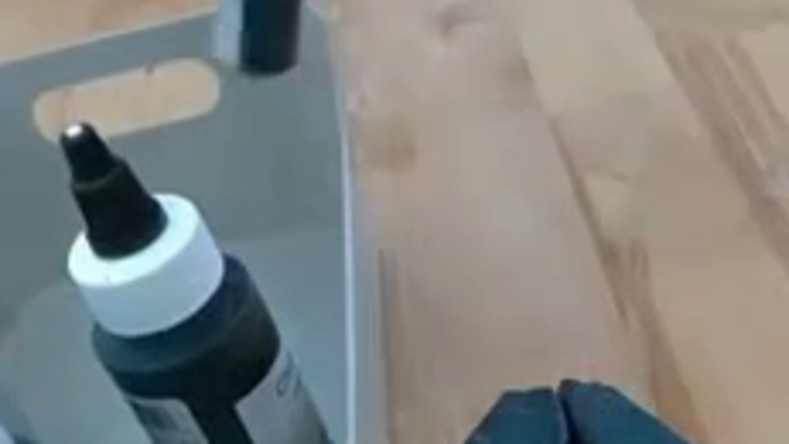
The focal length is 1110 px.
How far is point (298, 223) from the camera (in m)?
0.363
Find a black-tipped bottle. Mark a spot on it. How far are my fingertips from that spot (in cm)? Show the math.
Where the fingertips would meet: pixel (548, 415), depth ≈ 11.0 cm
Black-tipped bottle: pixel (189, 346), depth ≈ 19.9 cm
Ahead = object depth − fingertip depth = 19.9 − 11.0 = 8.9 cm
Right of the fingertips ≈ -5.6 cm
Down from the fingertips ≈ 0.3 cm
Distance = √(ahead² + right² + down²) = √(8.9² + (-5.6)² + 0.3²) = 10.5 cm
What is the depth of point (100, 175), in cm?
19.5
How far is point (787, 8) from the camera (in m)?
0.412
